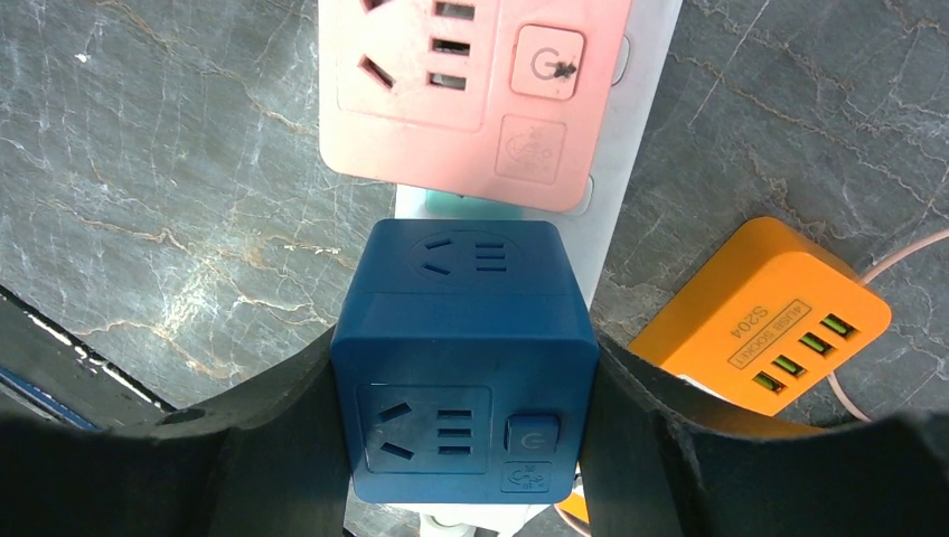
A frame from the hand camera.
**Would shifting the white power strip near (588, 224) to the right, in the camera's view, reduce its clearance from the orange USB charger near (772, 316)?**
Yes.

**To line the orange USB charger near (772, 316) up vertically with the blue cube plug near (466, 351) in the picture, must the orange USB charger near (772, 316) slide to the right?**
No.

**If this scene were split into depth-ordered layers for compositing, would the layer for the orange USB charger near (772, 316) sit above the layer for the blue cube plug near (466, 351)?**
No.

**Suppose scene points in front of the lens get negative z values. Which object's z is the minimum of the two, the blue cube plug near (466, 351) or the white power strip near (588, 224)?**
The white power strip.

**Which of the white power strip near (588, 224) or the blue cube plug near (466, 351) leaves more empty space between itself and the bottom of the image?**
The white power strip.

